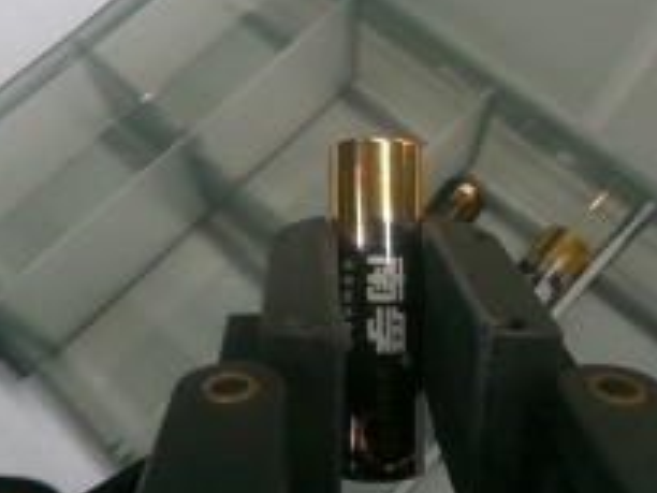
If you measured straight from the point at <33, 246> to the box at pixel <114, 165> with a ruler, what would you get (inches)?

~1.4 in

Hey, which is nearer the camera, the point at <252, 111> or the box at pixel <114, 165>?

the point at <252, 111>

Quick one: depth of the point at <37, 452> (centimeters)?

~19.0 cm

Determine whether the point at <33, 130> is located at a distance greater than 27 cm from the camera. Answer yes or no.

no

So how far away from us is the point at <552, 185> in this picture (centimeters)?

~21.4 cm

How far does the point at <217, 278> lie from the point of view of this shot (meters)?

~0.206 m

